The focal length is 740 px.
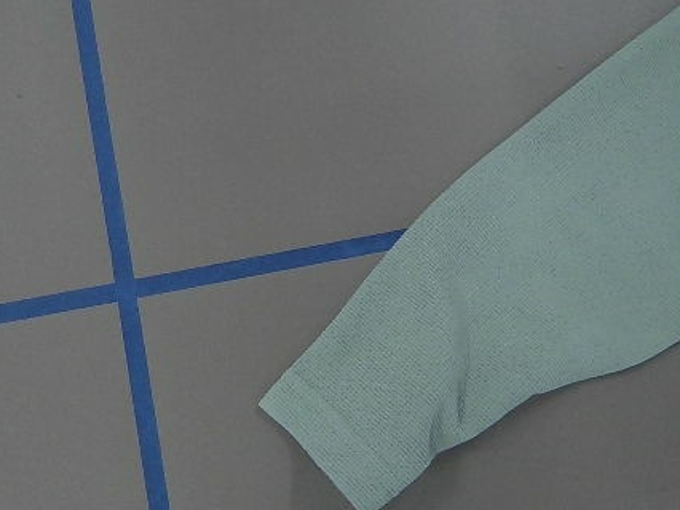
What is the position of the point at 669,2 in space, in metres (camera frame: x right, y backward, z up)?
(0.193, -0.427, 0.148)

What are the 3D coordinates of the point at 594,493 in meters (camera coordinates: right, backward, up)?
(0.133, -0.390, -0.124)

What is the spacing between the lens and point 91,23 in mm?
403

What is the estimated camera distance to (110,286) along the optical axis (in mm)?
387

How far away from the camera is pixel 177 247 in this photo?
15.42 inches

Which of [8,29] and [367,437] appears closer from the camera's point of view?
[367,437]

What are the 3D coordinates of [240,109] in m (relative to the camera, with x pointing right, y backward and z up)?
(-0.054, -0.402, 0.079)

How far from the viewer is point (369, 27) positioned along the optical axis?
16.24 inches

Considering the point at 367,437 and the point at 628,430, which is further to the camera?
the point at 628,430

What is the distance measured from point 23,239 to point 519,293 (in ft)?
0.858

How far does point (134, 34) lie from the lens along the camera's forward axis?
1.325ft

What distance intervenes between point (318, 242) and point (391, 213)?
4.3cm

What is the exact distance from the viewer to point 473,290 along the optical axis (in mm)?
393

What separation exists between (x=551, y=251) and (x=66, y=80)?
0.909 feet

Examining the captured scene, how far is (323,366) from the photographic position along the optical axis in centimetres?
38.3

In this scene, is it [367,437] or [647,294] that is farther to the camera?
[647,294]

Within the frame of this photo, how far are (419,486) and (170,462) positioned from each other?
12.7 centimetres

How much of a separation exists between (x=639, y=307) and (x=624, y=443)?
7.2cm

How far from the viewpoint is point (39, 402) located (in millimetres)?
378

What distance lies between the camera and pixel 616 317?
1.306 feet

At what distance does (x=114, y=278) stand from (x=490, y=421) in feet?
0.677
